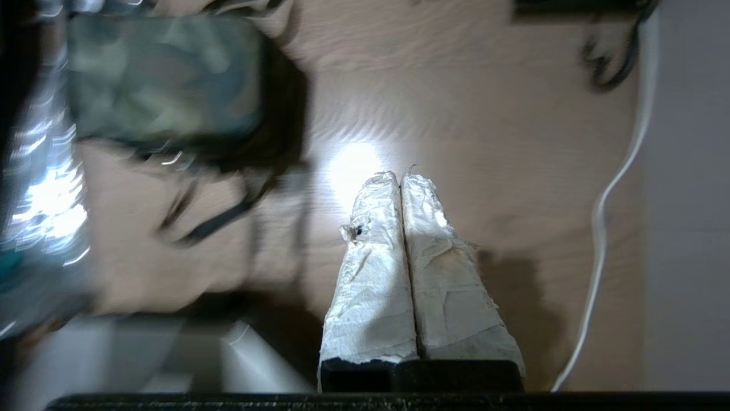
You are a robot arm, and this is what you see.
**Question:** Tell me whether the spot at 214,109 is closer to the camera than the spot at 107,165.
**Answer:** Yes

**Question:** How far does the camera sit from the spot at 502,253? A rough figure will do. Reply in plain English.
**Answer:** 0.63 m, roughly.

**Question:** is the spot at 239,291 nearer to camera compared to the spot at 660,294
**Answer:** No

**Question:** I want to know how far the spot at 268,373 is from the spot at 86,127. A rough figure will do. Reply in plain English.
**Answer:** It comes to 0.46 m.

